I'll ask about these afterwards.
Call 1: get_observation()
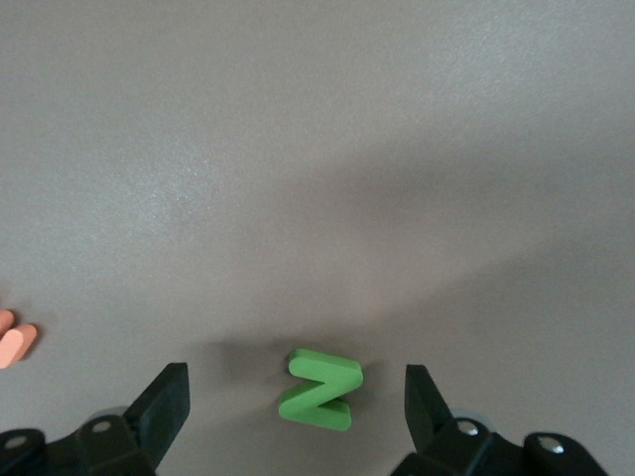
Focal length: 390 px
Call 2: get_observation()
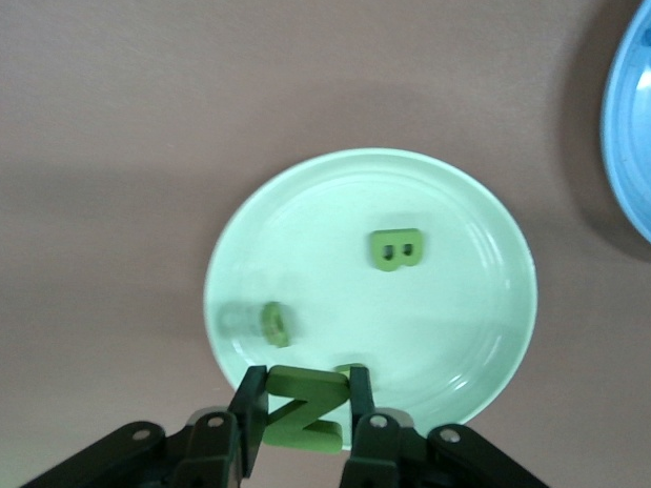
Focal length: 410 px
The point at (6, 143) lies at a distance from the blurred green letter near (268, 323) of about 19.5 cm.
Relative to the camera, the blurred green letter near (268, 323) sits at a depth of 26.4 cm.
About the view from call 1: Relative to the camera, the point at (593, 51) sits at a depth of 15.0 cm.
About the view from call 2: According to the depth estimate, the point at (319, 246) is 25.7 cm from the camera.
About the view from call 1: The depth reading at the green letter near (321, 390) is 16.2 cm.
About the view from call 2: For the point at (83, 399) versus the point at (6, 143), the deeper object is the point at (83, 399).
